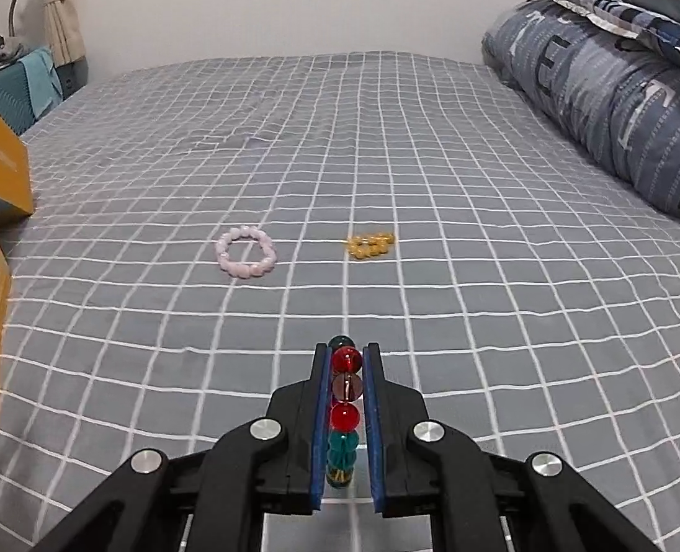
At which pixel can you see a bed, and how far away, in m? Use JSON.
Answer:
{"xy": [465, 231], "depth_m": 0.410}

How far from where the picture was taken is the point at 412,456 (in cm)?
7.2

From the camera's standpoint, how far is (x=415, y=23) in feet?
3.263

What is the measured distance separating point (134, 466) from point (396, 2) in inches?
49.96

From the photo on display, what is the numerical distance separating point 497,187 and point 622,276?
232 millimetres

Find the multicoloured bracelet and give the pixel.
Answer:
(344, 405)

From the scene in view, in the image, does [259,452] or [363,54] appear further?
[363,54]

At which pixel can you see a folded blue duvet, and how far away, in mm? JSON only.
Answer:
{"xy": [645, 120], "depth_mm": 433}

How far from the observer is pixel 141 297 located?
32.1cm

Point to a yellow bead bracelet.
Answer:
(370, 247)

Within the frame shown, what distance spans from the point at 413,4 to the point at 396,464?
1261mm

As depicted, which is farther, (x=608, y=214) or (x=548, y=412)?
(x=608, y=214)

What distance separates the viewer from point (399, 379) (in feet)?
0.855

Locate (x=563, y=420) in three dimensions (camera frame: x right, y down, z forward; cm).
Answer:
(15.8, 10.5, 22.6)

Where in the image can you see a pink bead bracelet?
(246,253)

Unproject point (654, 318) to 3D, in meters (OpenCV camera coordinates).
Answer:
(0.311, 0.045, 0.284)

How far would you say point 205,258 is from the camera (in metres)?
0.370

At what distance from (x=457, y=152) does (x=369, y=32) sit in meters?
0.692

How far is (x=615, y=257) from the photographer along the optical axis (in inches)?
14.13

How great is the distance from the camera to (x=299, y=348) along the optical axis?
0.281 metres

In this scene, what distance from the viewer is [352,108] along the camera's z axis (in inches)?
31.36

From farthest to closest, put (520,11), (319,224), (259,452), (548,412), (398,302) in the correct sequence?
(520,11) → (319,224) → (398,302) → (548,412) → (259,452)
